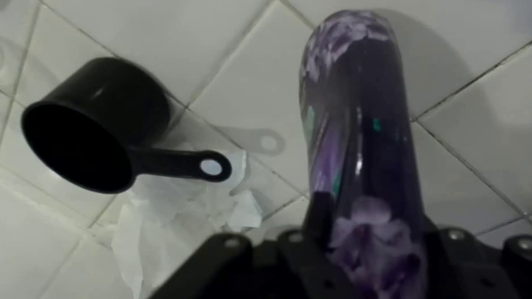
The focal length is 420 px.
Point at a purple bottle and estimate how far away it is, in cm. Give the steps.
Position in the image: (351, 73)
Edges: (310, 169), (413, 154)
Span in the image = √((413 − 310)² + (169 − 154)²) = 104 px
Real span ≈ 3.9 cm
Distance from the camera = focal length × real span ÷ span in the image = 420 × 3.9 ÷ 104 = 15.8 cm
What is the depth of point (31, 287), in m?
0.42
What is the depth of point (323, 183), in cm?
15.4
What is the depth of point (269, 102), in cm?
28.2
